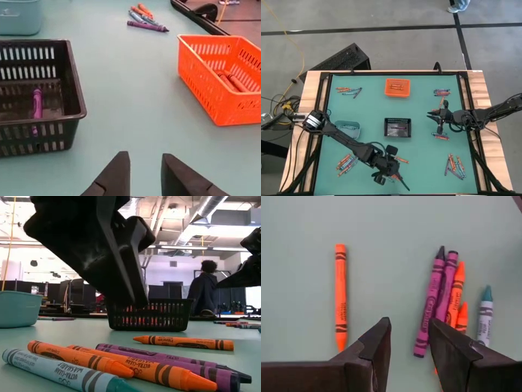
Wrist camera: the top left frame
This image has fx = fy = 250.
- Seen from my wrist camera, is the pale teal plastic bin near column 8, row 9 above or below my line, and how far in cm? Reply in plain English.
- Relative to where the jaws point in the wrist view, the pale teal plastic bin near column 8, row 9 is 9.0 cm up.
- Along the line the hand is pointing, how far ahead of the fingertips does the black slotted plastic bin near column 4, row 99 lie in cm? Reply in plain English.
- The axial distance from the jaws to the black slotted plastic bin near column 4, row 99 is 18.0 cm.
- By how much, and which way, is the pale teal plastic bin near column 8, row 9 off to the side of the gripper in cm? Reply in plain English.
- The off-center distance of the pale teal plastic bin near column 8, row 9 from the gripper centerline is 19.5 cm to the left.
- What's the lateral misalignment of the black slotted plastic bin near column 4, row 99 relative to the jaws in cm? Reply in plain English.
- Seen from the wrist camera, the black slotted plastic bin near column 4, row 99 is offset from the fingertips by 15.0 cm to the left.
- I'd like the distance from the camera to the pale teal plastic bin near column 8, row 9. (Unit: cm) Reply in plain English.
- In camera coordinates, the pale teal plastic bin near column 8, row 9 has a depth of 38.6 cm.
